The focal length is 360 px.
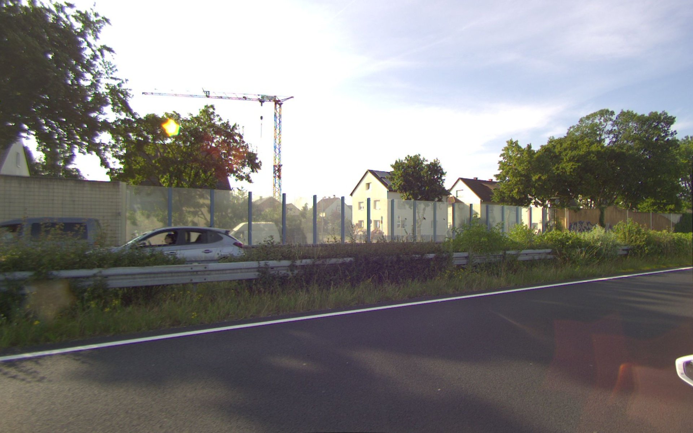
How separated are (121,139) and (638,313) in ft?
74.9

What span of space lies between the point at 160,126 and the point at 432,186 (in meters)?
21.0

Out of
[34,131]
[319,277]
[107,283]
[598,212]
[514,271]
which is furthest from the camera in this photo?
[598,212]

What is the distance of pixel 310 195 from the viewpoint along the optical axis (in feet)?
71.6

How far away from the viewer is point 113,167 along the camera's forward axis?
1934 cm

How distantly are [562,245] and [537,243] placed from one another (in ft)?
3.98

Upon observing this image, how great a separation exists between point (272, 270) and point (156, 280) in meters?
1.95

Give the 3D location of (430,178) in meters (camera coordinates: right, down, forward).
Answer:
(6.99, -3.37, 30.43)

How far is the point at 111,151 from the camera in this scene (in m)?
19.7

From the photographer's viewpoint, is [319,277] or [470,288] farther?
[470,288]

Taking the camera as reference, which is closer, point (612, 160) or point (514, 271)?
point (514, 271)

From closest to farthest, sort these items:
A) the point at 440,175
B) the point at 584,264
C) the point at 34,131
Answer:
the point at 584,264 → the point at 34,131 → the point at 440,175

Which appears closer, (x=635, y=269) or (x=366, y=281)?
(x=366, y=281)

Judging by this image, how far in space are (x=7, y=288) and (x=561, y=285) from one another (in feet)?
33.9

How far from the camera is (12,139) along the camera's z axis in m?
16.8

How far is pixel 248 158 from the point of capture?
20678 mm

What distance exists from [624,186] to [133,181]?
58672 mm

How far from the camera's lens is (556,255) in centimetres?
1144

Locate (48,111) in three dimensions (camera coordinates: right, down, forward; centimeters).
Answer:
(-1511, -522, 1788)

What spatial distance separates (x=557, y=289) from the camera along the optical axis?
7803 mm

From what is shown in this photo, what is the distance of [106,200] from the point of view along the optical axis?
1557 cm

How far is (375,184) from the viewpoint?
50892 mm

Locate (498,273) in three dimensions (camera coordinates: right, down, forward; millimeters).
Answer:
(3820, 1332, 9064)
